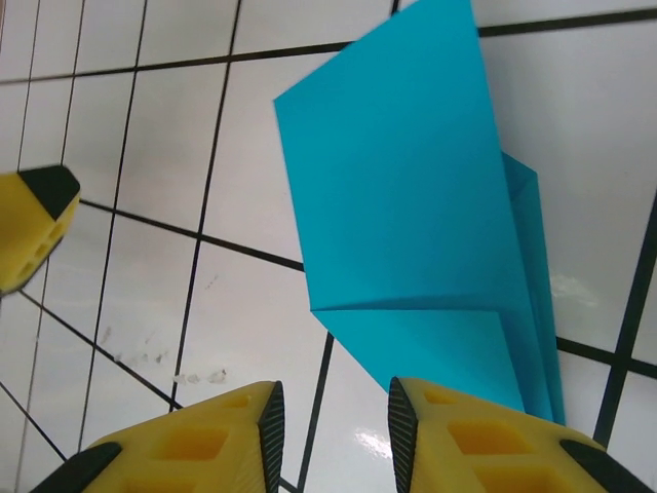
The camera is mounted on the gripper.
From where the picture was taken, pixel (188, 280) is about 23.6 cm away.
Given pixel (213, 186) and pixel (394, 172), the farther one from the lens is pixel (213, 186).
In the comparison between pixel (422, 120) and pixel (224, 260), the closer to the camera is pixel (422, 120).
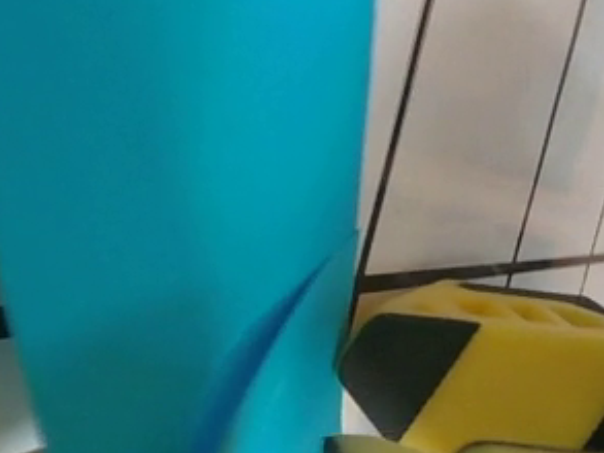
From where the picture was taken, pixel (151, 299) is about 8.7 cm away.
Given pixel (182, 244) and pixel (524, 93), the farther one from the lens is pixel (524, 93).
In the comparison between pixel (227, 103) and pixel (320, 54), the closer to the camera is pixel (227, 103).
